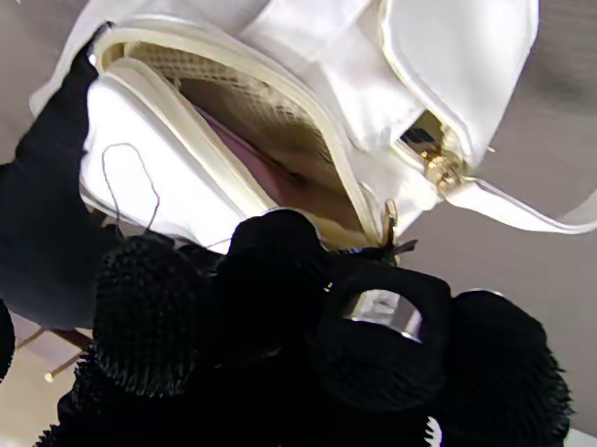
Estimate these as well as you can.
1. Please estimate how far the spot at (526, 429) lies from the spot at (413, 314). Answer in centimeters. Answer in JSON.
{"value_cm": 2.7}
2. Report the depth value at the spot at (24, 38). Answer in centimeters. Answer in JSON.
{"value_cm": 37.5}
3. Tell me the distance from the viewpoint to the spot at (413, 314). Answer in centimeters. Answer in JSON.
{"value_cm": 10.5}
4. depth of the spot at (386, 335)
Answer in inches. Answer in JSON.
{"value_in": 3.9}
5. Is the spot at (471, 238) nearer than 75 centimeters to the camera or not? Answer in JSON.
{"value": true}
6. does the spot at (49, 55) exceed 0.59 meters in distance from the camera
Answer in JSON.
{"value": false}
